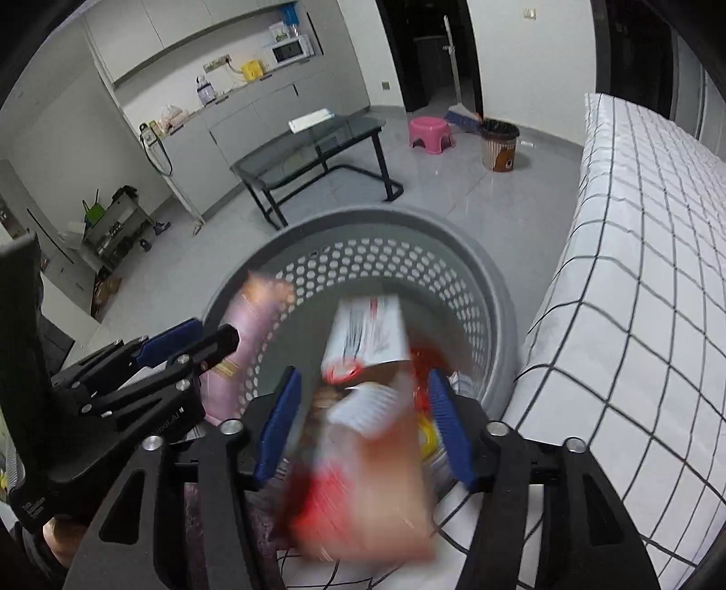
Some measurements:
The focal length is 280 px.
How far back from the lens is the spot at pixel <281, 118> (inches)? 73.9 inches
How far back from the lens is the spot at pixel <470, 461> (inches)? 2.5 inches
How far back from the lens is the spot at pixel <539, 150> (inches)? 56.3 inches
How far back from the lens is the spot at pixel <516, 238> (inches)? 42.9 inches
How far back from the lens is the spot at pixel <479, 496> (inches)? 3.7 inches
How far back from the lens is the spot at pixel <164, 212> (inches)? 100.3 inches
